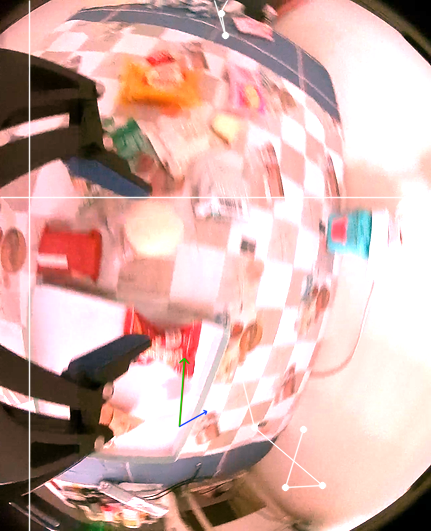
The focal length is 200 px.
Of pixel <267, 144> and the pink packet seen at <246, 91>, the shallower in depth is the pink packet seen at <246, 91>.
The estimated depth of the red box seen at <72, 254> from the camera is 162 millimetres.
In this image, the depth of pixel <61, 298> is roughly 181 millimetres.
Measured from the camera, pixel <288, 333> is 312 millimetres away.
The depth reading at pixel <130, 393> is 220 millimetres.
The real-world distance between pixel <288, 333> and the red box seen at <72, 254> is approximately 331 millimetres.
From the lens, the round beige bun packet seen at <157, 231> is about 178 millimetres away.
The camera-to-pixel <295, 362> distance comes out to 332 millimetres.
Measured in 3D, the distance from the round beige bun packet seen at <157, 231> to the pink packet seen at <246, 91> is 230 millimetres.
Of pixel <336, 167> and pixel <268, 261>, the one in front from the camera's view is pixel <268, 261>.
